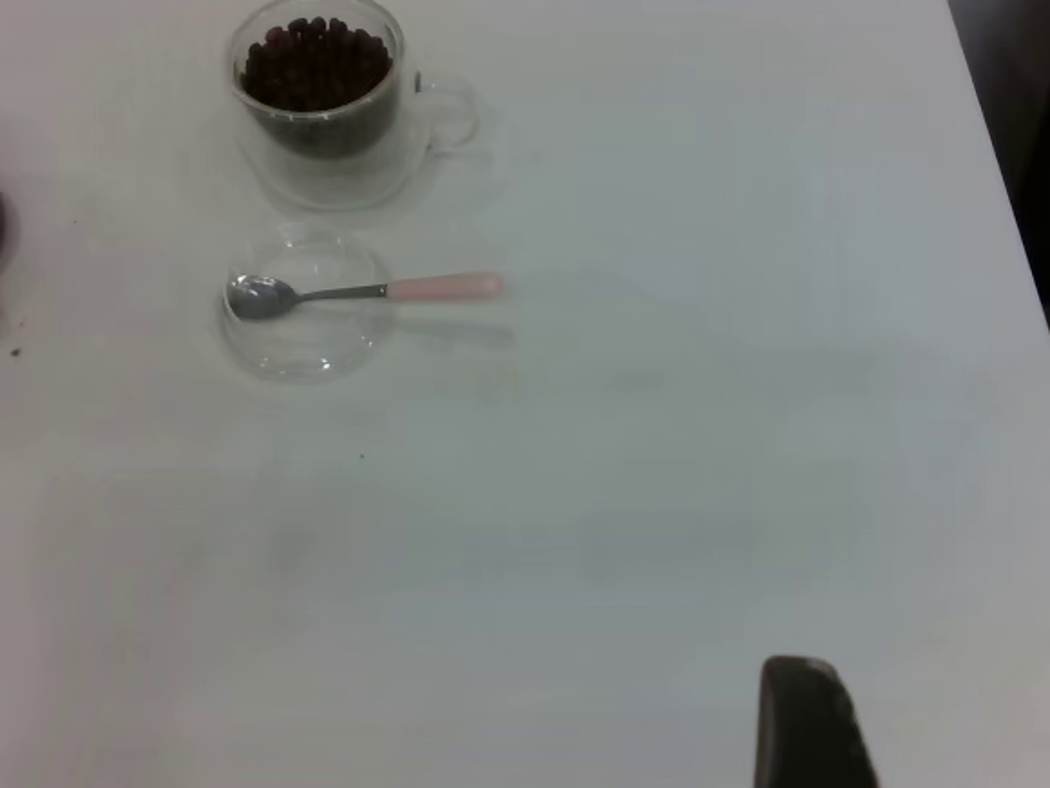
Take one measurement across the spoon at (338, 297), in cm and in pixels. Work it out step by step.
Real size ≈ 13.0 cm
Opposite edges: (227, 297), (487, 297)
Size in the image = 487 - 227 = 260 px
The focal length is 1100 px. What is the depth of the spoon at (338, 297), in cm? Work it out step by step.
Distance = focal length × real size / size in the image = 1100 × 13.0 / 260 = 55.0 cm
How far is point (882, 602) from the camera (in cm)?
48.5
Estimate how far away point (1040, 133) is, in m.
0.95
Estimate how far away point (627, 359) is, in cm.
54.3
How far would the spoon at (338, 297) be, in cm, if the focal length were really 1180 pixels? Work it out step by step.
Distance = focal length × real size / size in the image = 1180 × 13.0 / 260 = 59.0 cm
